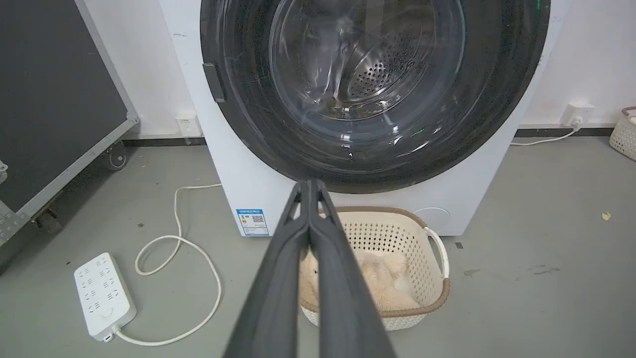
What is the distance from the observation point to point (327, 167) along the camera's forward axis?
1.553 ft

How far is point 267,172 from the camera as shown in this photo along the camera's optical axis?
21.00 inches

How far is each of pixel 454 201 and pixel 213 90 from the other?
0.555 m

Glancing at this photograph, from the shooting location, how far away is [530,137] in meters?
1.030

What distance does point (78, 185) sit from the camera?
0.997 meters

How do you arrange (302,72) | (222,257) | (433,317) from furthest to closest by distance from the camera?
(222,257), (433,317), (302,72)

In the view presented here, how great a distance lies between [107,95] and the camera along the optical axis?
3.058 feet

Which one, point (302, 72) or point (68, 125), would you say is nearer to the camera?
point (302, 72)

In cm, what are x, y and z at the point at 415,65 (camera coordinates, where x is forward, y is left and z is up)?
(42.5, -17.5, 19.1)

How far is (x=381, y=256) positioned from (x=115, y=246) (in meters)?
0.795

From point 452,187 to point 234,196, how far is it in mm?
503

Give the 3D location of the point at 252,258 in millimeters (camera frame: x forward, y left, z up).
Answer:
(664, 174, -232)

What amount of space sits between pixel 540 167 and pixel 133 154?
175.4cm

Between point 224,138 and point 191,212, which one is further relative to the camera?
point 191,212

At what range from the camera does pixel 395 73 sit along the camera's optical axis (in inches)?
17.18

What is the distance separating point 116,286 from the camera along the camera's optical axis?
0.596 meters

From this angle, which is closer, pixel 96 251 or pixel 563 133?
pixel 96 251

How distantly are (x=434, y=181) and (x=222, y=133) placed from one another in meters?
0.454

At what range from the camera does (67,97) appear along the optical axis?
777 mm

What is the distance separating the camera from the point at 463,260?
628 millimetres

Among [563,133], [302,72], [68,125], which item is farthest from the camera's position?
[563,133]

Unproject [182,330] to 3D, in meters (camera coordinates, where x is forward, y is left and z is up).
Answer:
(0.533, 0.302, -0.354)

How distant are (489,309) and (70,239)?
1.225m
